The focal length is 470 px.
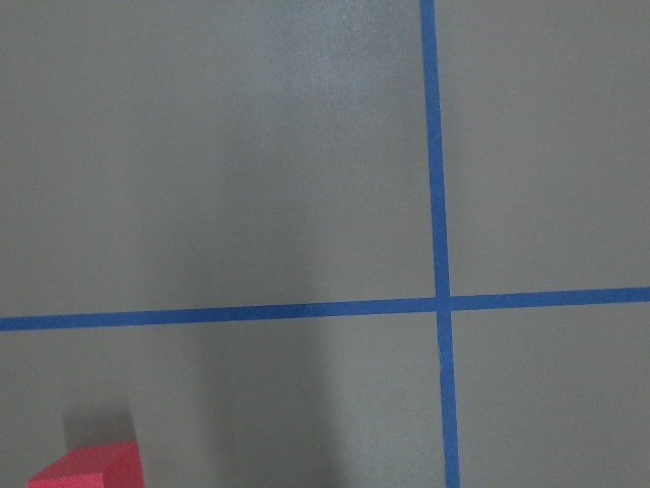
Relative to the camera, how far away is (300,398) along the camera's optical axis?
13.16 inches

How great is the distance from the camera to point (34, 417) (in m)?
0.345

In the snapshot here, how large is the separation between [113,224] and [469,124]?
0.265m

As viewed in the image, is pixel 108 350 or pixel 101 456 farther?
pixel 108 350

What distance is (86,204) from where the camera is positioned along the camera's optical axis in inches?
13.48

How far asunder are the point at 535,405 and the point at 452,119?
0.679 feet

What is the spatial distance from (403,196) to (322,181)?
0.191 feet

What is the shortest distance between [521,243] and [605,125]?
0.099 metres

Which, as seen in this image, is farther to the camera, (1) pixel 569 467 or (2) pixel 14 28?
(2) pixel 14 28

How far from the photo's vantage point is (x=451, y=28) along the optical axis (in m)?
0.327

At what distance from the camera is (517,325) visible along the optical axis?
1.069ft

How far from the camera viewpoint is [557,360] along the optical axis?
1.064 ft

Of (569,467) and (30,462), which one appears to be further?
(30,462)

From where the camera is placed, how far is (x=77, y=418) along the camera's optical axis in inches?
13.53

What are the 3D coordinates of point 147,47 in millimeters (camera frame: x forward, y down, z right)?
(340, -142, -129)

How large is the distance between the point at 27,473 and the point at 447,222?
1.178 feet

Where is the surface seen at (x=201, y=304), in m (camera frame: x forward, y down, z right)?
(0.338, 0.045, -0.089)

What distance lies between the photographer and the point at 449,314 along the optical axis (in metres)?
0.328

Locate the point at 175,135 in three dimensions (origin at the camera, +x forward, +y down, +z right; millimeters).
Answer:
(339, -77, -108)

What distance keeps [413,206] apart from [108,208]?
0.725 feet

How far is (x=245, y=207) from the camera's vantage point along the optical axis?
33.6cm
